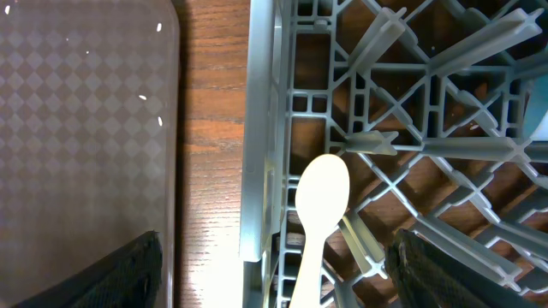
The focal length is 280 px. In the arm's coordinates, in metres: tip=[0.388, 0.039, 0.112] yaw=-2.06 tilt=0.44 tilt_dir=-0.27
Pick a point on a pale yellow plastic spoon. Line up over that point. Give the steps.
Pale yellow plastic spoon: pixel (324, 183)
Where the gripper would land: (283, 213)
Error right in the picture ≈ 0.024 m
Error up in the picture ≈ 0.016 m
Picture right, in the arm's axes = (cos(yaw), sin(yaw)) = (cos(-2.06), sin(-2.06)) = (-0.470, -0.883)
Picture up, in the arm's axes = (-sin(yaw), cos(yaw)) = (0.883, -0.470)
Move = error right * picture right + error up * picture up = 0.024 * (-0.470, -0.883) + 0.016 * (0.883, -0.470) = (0.003, -0.029) m
Target = tip + move = (0.388, 0.039) + (0.003, -0.029) = (0.391, 0.010) m
Length of the move = sqrt(0.003^2 + (-0.029)^2) = 0.029 m
Lined up to begin with (within 0.02 m)? 0.029 >= 0.02, so no
